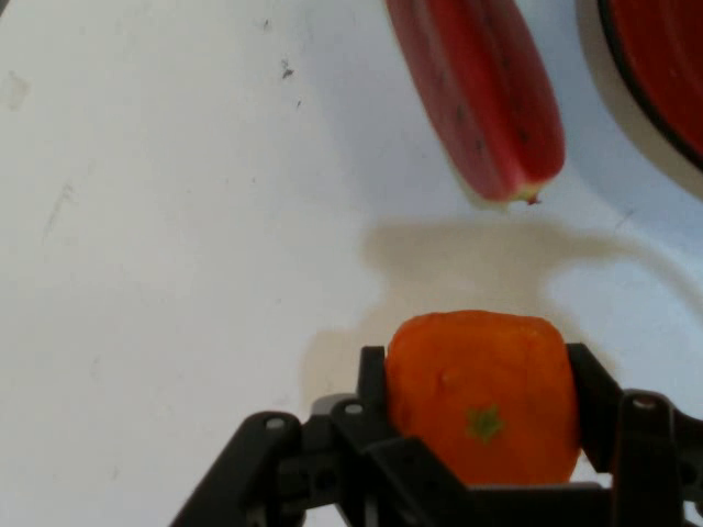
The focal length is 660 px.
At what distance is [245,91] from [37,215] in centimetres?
15.2

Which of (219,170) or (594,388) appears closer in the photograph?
(594,388)

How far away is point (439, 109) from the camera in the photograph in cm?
28.7

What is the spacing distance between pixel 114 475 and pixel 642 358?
0.952 ft

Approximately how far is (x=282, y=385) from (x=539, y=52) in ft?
0.69

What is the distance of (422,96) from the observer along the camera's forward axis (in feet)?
1.01

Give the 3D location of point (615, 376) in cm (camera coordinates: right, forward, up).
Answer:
(11.9, 30.3, -5.1)

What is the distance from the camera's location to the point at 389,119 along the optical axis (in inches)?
13.25

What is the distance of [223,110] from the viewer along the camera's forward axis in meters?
0.37

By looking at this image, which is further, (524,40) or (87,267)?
(87,267)

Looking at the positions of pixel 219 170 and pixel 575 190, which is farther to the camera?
pixel 219 170

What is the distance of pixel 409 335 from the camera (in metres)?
0.17

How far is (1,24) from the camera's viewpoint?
0.41m

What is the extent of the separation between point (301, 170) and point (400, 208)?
0.190ft

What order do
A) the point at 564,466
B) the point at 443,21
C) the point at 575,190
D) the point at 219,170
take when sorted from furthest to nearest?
the point at 219,170, the point at 575,190, the point at 443,21, the point at 564,466

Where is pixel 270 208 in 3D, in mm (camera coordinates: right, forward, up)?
(-44, 357, 29)

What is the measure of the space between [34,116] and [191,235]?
0.426 ft

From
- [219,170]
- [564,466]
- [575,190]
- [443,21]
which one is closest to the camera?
[564,466]

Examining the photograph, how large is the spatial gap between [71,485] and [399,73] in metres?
0.30

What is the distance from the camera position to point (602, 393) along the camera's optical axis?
0.15 meters

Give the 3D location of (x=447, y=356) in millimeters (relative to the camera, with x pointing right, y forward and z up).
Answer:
(23, 160, -23)

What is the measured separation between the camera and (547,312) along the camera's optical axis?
31.2cm

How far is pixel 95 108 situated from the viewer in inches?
15.42
